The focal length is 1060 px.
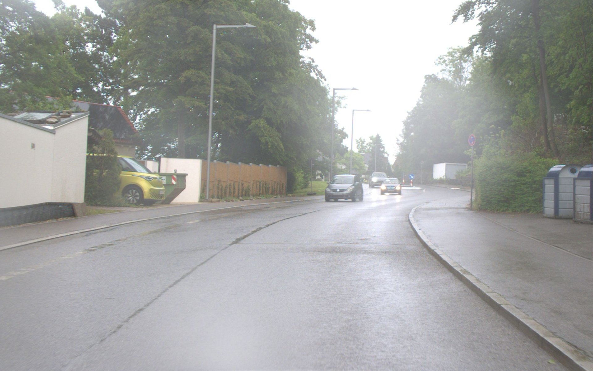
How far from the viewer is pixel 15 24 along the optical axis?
5034cm

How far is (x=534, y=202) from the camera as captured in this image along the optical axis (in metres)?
37.6

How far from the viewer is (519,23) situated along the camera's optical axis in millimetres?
45437

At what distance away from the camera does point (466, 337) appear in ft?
31.8

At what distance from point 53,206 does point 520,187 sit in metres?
18.2

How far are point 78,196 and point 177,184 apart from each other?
44.4 feet

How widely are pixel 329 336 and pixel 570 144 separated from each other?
128ft

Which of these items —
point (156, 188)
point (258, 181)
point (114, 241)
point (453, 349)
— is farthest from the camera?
point (258, 181)

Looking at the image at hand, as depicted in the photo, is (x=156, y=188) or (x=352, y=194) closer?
(x=156, y=188)

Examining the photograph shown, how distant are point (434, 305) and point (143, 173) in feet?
91.7

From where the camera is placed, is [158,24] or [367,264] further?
[158,24]

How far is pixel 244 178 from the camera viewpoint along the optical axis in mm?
55319

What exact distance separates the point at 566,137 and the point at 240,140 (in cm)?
2693

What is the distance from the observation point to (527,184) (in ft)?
124

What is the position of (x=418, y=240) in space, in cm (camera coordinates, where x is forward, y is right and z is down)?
(2248, 262, 125)

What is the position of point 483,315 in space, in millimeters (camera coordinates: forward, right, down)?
(11146, 1993, 1397)

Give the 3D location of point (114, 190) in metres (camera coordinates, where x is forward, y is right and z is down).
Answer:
(37.27, -6.34, 0.32)

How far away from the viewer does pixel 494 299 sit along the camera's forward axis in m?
12.2

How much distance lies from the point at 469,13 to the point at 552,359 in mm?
37464

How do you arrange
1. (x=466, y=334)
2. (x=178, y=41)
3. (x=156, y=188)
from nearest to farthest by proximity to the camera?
(x=466, y=334)
(x=156, y=188)
(x=178, y=41)

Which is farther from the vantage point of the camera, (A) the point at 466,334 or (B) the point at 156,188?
(B) the point at 156,188

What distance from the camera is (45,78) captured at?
163 feet

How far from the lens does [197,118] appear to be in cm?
6754
